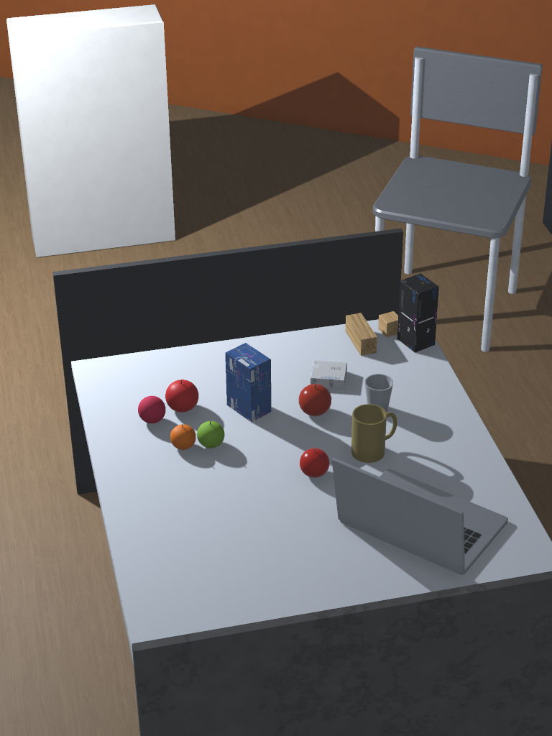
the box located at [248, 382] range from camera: 11 feet.
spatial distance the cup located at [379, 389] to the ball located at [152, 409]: 2 feet.
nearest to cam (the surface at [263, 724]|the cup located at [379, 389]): The surface at [263, 724].
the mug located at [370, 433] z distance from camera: 11 feet.
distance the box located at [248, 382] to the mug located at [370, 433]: 1 foot.
